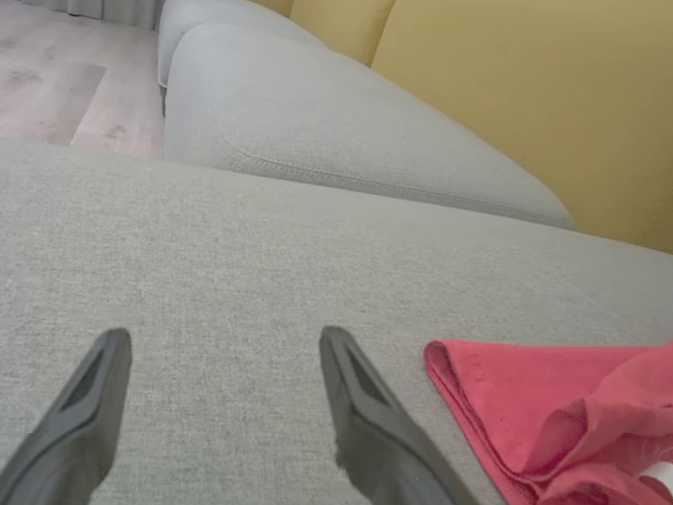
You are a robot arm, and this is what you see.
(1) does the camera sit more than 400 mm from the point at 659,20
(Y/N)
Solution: Y
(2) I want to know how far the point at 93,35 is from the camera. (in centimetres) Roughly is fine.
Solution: Around 267 cm.
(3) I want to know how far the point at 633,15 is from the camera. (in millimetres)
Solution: It's about 871 mm away.
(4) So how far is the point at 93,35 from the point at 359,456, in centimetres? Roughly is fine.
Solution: About 321 cm.
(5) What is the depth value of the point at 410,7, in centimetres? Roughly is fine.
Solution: Around 154 cm.
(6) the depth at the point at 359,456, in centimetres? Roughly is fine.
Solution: 8 cm, roughly.
